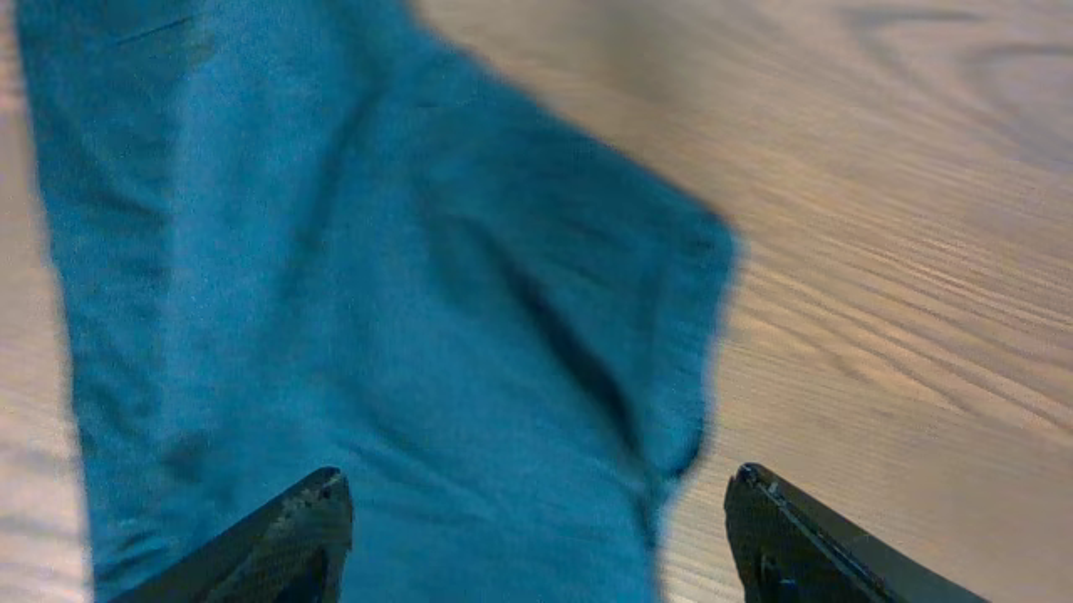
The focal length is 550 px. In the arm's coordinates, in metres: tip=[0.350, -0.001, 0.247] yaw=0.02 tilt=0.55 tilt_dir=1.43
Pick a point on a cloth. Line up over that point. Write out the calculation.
Cloth: pixel (393, 287)
Spot straight below the gripper: (499, 391)
Error right in the image ≈ -0.067 m
Error up in the image ≈ 0.064 m
Image right, in the arm's axes = (cos(yaw), sin(yaw)) = (cos(0.02), sin(0.02)) = (1.000, 0.020)
Image up, in the arm's axes = (-sin(yaw), cos(yaw)) = (-0.020, 1.000)
Move = error right × image right + error up × image up = -0.067 × (1.000, 0.020) + 0.064 × (-0.020, 1.000) = (-0.068, 0.063) m
Goal = tip + move = (0.350, -0.001) + (-0.068, 0.063) = (0.282, 0.062) m
Distance to move = √((-0.068)² + 0.063²) = 0.093 m
Lined up already (within 0.02 m)? 0.093 ≥ 0.02, so no
